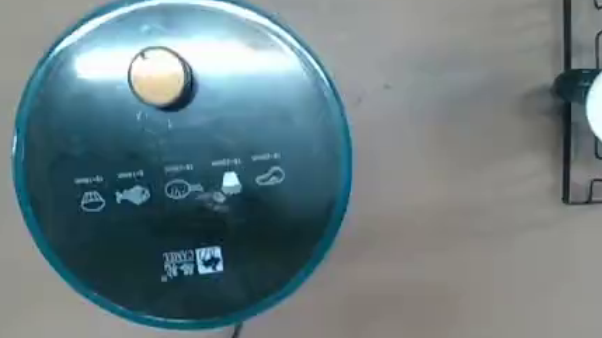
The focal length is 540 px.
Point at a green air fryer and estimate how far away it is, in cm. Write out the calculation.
Position in the image: (180, 159)
Opposite edges: (60, 37), (303, 280)
Apparent span = sqrt((303 - 60)**2 + (280 - 37)**2) = 344 px
Real span ~ 20.9 cm
Depth = focal length * real span / apparent span = 540 * 20.9 / 344 = 32.8 cm
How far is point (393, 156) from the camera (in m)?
0.588
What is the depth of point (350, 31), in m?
0.568
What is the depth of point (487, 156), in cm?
58.7
